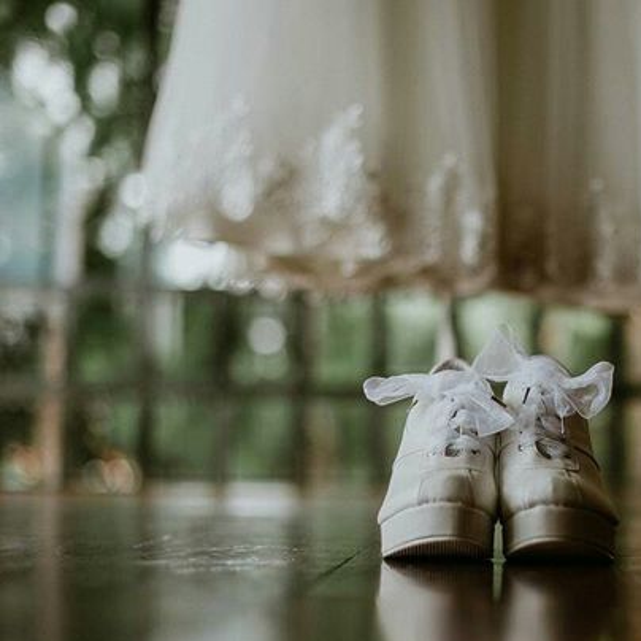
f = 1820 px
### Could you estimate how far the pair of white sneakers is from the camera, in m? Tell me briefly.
About 1.56 meters.

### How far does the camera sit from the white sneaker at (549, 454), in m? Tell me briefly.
1.52 meters or so.

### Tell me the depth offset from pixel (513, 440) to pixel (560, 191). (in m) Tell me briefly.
Just about 0.63 meters.

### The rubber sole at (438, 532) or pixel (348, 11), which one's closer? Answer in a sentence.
That would be the rubber sole at (438, 532).

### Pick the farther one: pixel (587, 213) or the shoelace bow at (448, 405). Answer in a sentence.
It would be pixel (587, 213).

